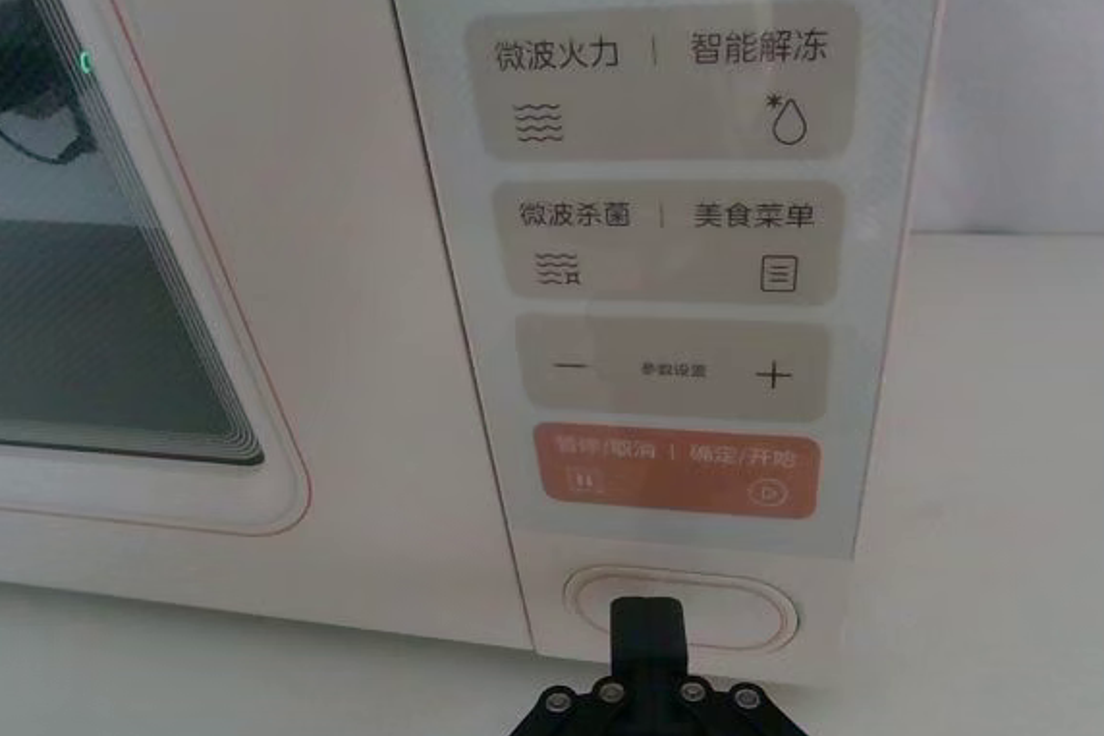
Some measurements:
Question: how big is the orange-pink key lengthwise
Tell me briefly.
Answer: Along its longest axis, the orange-pink key measures 5.9 centimetres.

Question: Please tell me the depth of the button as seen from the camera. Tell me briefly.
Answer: The button sits 18.6 centimetres from the camera.

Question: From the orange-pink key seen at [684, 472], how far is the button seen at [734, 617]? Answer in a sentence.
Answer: The orange-pink key and the button sit about 4.9 centimetres from each other.

